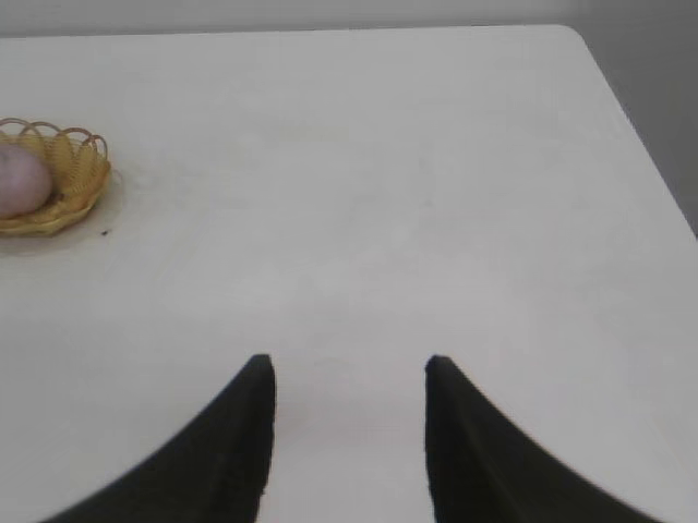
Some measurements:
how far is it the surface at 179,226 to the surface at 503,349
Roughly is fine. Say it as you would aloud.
Twenty-four centimetres
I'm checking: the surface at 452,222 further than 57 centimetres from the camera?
No
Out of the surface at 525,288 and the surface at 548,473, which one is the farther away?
The surface at 525,288
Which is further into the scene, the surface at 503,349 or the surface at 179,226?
The surface at 179,226
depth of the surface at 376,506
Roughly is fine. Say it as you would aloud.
Twenty-eight centimetres
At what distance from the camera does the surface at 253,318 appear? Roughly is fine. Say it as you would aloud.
Thirty-six centimetres
